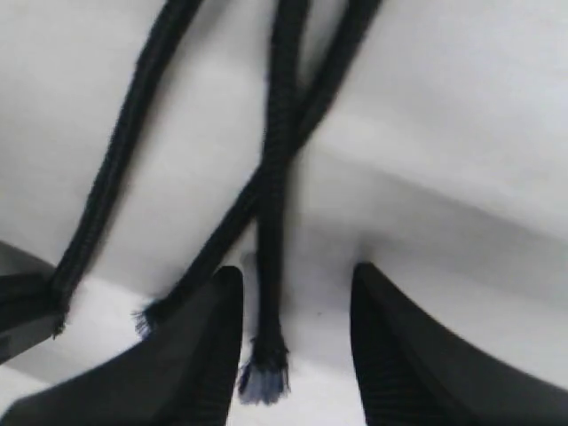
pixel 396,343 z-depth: 3.1 inches
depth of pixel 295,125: 4.0 inches
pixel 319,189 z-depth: 4.4 inches
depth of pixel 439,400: 2.2 inches
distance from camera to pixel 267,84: 3.9 inches
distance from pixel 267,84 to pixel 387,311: 2.2 inches
